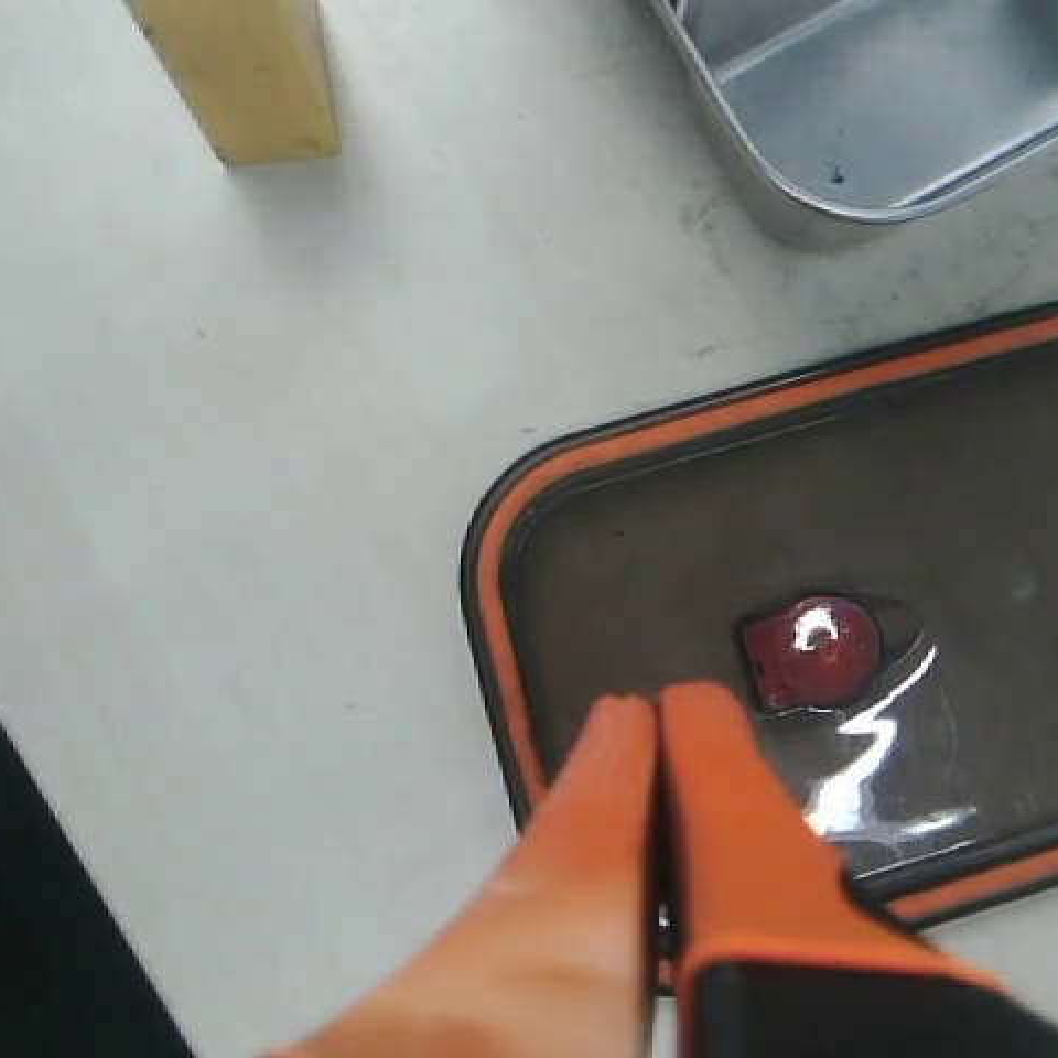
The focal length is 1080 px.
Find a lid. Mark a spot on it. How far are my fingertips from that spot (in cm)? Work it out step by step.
Where the fingertips would meet: at (670, 786), depth ≈ 12.0 cm
Lid: at (1056, 508), depth ≈ 31.7 cm
Forward = object depth − fingertip depth = 31.7 − 12.0 = 19.7 cm
Right of the fingertips ≈ 11.5 cm
Down from the fingertips ≈ -2.6 cm
Distance = √(forward² + right² + down²) = √(19.7² + 11.5² + (-2.6)²) = 23.0 cm
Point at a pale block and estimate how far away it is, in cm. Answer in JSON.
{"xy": [236, 78], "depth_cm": 28.1}
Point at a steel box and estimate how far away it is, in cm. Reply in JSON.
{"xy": [926, 109], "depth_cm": 33.1}
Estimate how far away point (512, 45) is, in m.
0.32
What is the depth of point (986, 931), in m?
0.30
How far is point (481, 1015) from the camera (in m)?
0.06
